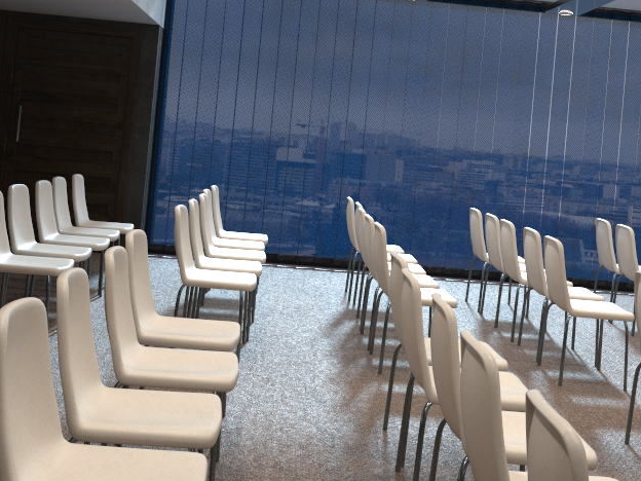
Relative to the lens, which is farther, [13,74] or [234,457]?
[13,74]

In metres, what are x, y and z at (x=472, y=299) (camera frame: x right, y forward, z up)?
(1.46, 8.75, -0.55)

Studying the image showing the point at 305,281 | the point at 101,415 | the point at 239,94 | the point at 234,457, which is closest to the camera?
the point at 101,415

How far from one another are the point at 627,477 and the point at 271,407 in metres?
1.75

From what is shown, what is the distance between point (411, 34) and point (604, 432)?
231 inches

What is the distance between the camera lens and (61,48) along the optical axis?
30.9 ft

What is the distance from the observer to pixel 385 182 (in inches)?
389

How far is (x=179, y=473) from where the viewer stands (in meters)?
2.55

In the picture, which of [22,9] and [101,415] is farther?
[22,9]

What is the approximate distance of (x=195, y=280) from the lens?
563 centimetres

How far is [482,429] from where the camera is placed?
7.83 ft

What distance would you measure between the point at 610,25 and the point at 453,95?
195 cm

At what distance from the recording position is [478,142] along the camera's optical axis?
987 cm

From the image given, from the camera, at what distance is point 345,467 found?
13.2 feet

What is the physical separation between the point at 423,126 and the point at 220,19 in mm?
2527

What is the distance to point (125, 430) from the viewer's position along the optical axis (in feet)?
9.29

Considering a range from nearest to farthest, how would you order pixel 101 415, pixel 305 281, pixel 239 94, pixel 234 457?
pixel 101 415 → pixel 234 457 → pixel 305 281 → pixel 239 94

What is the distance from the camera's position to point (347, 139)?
9824mm

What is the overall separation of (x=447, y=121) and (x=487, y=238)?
2526 millimetres

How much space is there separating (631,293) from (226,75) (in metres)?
5.10

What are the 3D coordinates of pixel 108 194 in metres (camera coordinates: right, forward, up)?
(-2.24, 9.60, 0.49)

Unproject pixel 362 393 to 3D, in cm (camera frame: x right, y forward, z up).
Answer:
(24, 520, -84)

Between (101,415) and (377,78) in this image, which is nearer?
(101,415)
